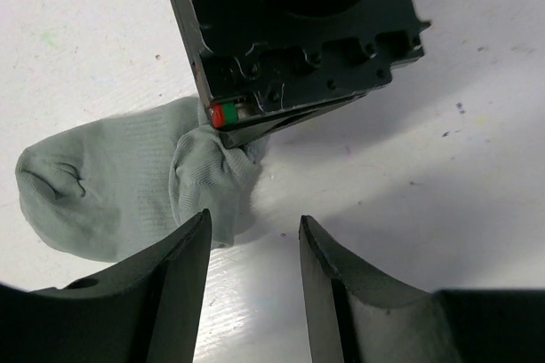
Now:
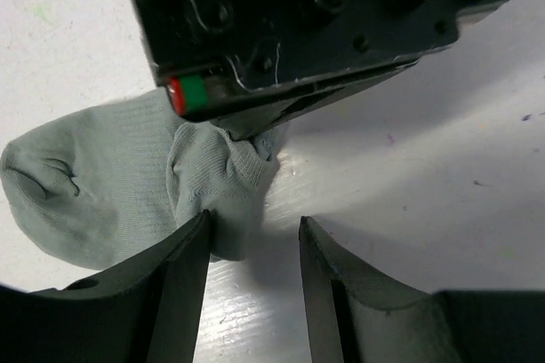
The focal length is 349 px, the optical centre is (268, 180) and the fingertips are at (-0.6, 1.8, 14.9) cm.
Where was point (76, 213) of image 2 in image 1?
[83, 211]
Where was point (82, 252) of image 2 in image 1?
[88, 245]
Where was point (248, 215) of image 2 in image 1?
[236, 211]
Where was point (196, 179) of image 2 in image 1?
[196, 180]
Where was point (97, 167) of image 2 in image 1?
[103, 171]
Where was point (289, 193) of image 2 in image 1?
[269, 193]
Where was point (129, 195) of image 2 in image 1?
[132, 194]
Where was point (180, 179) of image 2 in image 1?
[180, 180]
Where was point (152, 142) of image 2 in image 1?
[156, 149]
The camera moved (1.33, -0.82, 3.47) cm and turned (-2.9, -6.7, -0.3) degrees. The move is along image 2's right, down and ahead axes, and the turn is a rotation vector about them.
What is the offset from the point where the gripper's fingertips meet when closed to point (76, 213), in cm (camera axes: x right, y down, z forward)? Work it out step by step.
Match in image 1: (83, 211)
Lens distortion: small
Without the rotation = (83, 211) rotated by (2.9, 6.7, 0.3) degrees = (133, 191)
Shift in x = 133 - 76 = 57 px
Pixels from centre = 133 - 268 = -135 px
Depth = (focal length × move right - pixels from centre × move ahead) / shift = (349 × 1.33 - (-135) × 3.47) / 57 = (464.17 - (-468.45)) / 57 = 932.62 / 57 = 16.4 cm
Right of the camera ≈ -9.2 cm
Down from the camera ≈ 1.6 cm
From the fingertips = (right, down, depth) - fingertips = (-9.2, 1.6, 16.4) - (-0.6, 1.8, 14.9) = (-8.6, -0.2, 1.5) cm
Would the fingertips close on that exact spot? no
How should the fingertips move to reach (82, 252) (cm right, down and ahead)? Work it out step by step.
Match in image 1: (88, 245)
Lens distortion: small
Without the rotation = (88, 245) rotated by (2.9, 6.7, 0.3) degrees = (138, 223)
Shift in x = 138 - 82 = 56 px
Pixels from centre = 138 - 268 = -130 px
Depth = (focal length × move right - pixels from centre × move ahead) / shift = (349 × 1.33 - (-130) × 3.47) / 56 = (464.17 - (-451.1)) / 56 = 915.27 / 56 = 16.3 cm
Right of the camera = (x - centre x) × depth / focal length = (82 - 268) × 16.3 / 349 = -8.7 cm
Down from the camera = (y - centre y) × depth / focal length = (252 - 180) × 16.3 / 349 = 3.4 cm
From the fingertips = (right, down, depth) - fingertips = (-8.7, 3.4, 16.3) - (-0.6, 1.8, 14.9) = (-8.1, 1.6, 1.4) cm
Would the fingertips close on that exact spot? no
